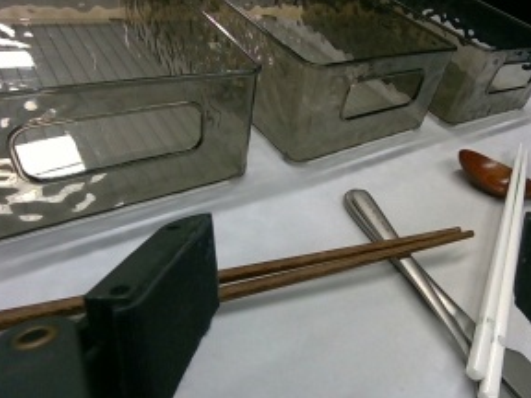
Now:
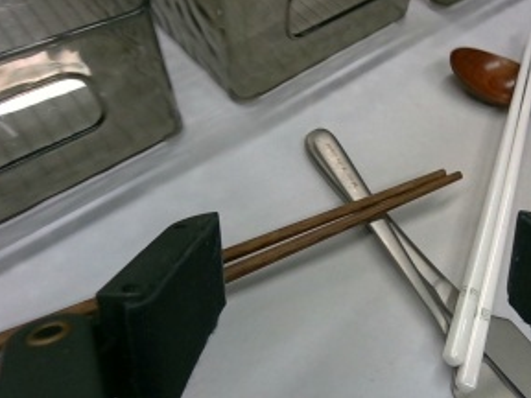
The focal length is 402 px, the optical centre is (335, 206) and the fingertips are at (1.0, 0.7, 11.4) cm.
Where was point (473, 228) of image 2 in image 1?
[483, 278]
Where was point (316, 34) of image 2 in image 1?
[359, 121]
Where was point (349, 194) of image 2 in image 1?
[381, 236]
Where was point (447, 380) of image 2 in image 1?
out of view
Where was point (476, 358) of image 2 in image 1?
[496, 376]
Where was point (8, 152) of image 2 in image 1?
[123, 154]
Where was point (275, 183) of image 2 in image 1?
[318, 223]
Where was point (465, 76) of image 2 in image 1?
[470, 170]
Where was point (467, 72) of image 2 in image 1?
[471, 168]
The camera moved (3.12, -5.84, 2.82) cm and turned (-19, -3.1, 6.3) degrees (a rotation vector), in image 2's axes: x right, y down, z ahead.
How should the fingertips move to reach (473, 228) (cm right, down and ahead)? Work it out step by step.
In image 1: (483, 278)
Lens distortion: small
Without the rotation = (483, 278) rotated by (19, 3.1, -6.3) degrees = (509, 125)
Shift in y = 125 - 228 = -103 px
Pixels from centre = 125 - 206 = -81 px
Depth = (focal length × move down - pixels from centre × move ahead) / shift = (402 × (-5.84) - (-81) × 2.82) / (-103) = (-2347.68 - (-228.42)) / (-103) = -2119.26 / (-103) = 20.6 cm
Right of the camera = (x - centre x) × depth / focal length = (473 - 335) × 20.6 / 402 = 7.1 cm
Down from the camera = (y - centre y) × depth / focal length = (228 - 206) × 20.6 / 402 = 1.1 cm
From the fingertips = (right, down, depth) - fingertips = (7.1, 1.1, 20.6) - (1.0, 0.7, 11.4) = (6.1, 0.4, 9.2) cm
Between the fingers? no
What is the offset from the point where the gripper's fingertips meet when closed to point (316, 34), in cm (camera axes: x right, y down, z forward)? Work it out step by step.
In image 1: (359, 121)
Lens distortion: small
Without the rotation = (359, 121) rotated by (19, 3.1, -6.3) degrees = (367, -39)
Shift in y = -39 - 34 = -73 px
Pixels from centre = -39 - 206 = -245 px
Depth = (focal length × move down - pixels from centre × move ahead) / shift = (402 × (-5.84) - (-245) × 2.82) / (-73) = (-2347.68 - (-690.9)) / (-73) = -1656.78 / (-73) = 22.7 cm
Right of the camera = (x - centre x) × depth / focal length = (316 - 335) × 22.7 / 402 = -1.1 cm
Down from the camera = (y - centre y) × depth / focal length = (34 - 206) × 22.7 / 402 = -9.7 cm
From the fingertips = (right, down, depth) - fingertips = (-1.1, -9.7, 22.7) - (1.0, 0.7, 11.4) = (-2.1, -10.4, 11.3) cm
Between the fingers? no
